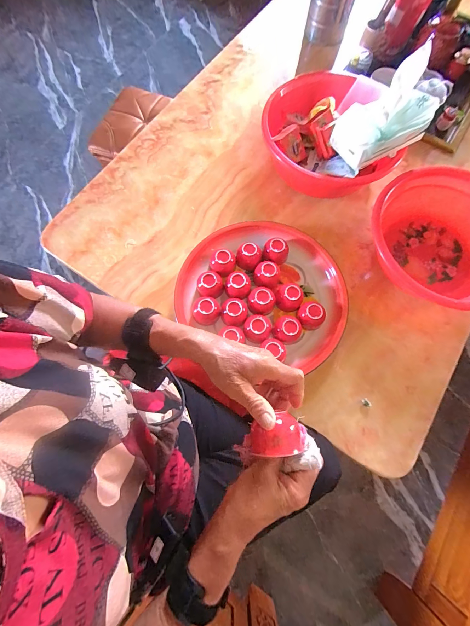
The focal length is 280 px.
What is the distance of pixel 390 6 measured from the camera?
27.47 inches

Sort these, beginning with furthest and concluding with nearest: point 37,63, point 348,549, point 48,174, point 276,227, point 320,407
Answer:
point 37,63 > point 48,174 > point 348,549 > point 276,227 > point 320,407

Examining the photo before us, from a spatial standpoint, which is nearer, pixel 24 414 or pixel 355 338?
pixel 24 414

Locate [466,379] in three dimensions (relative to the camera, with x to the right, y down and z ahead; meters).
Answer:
(0.885, 0.253, 1.076)

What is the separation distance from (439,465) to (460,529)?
248mm

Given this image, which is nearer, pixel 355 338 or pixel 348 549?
pixel 355 338

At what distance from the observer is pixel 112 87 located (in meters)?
1.642

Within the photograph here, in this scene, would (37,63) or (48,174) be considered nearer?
(48,174)

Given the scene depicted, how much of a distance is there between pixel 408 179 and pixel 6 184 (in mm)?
1774

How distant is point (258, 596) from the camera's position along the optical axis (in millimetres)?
859

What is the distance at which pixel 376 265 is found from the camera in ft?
2.044

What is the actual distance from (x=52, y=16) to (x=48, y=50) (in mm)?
392

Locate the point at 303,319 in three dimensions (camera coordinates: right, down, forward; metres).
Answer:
(0.135, 0.014, 0.556)

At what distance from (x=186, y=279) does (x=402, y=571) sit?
1139mm

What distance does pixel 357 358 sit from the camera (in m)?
0.560

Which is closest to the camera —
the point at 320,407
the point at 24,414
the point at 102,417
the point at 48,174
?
the point at 24,414

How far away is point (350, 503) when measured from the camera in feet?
3.354

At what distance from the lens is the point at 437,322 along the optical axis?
0.591 metres

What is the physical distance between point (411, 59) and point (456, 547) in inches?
45.74

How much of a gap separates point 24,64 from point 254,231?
2144 mm

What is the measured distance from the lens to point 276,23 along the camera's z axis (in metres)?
0.880

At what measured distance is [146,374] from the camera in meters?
0.355

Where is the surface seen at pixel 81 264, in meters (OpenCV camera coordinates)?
(-0.336, -0.107, 0.618)
